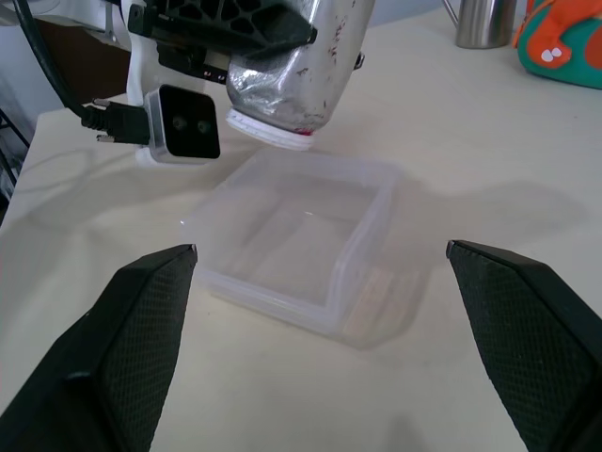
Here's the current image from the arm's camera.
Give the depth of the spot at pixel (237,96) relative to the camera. The camera is 6.6 in from the spot at pixel (237,96).
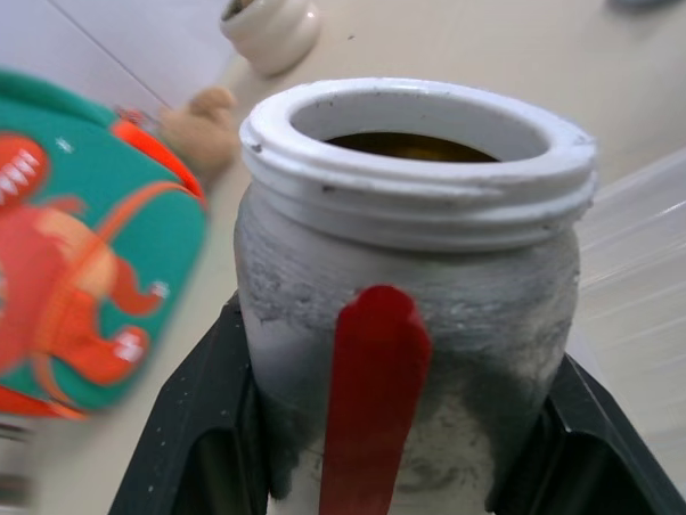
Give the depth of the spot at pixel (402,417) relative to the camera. The camera is 2.1 in from the spot at pixel (402,417).
